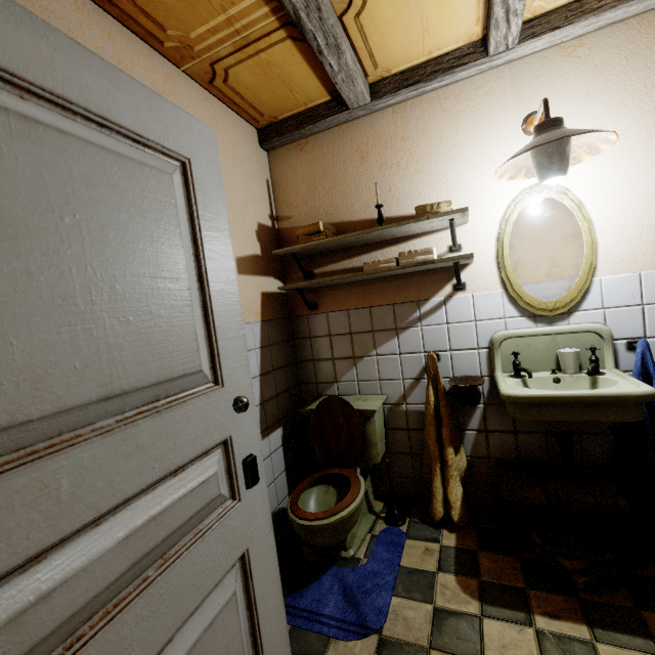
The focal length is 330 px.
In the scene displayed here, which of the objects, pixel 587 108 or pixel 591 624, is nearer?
pixel 591 624

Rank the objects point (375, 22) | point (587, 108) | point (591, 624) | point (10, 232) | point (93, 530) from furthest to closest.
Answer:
point (587, 108) > point (375, 22) > point (591, 624) > point (93, 530) > point (10, 232)

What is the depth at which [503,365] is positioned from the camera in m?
2.09

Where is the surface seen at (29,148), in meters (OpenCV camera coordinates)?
(-0.55, -0.33, 0.60)

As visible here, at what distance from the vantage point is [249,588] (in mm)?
1041

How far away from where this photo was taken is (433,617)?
5.00 feet

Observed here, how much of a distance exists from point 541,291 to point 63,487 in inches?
90.3

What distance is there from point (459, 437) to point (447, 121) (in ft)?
6.78

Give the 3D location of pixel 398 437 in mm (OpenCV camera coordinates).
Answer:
(529, 819, 2438)

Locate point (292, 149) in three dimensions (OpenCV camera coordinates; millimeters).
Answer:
(-274, -1377, 2539)

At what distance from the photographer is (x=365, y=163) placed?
233 centimetres

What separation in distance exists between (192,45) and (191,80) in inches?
9.8

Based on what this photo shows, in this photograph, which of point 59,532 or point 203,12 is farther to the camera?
point 203,12

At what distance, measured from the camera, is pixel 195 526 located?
889 millimetres

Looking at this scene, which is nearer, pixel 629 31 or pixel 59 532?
pixel 59 532

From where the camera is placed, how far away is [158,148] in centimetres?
89

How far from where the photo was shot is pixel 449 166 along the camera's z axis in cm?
212

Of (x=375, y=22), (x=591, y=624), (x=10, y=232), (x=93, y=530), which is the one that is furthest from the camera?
(x=375, y=22)

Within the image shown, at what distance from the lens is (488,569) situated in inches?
68.8

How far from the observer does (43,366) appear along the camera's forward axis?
59 cm

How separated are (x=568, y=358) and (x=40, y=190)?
2.32 meters

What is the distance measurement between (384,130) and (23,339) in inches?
93.3

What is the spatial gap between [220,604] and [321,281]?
5.49ft
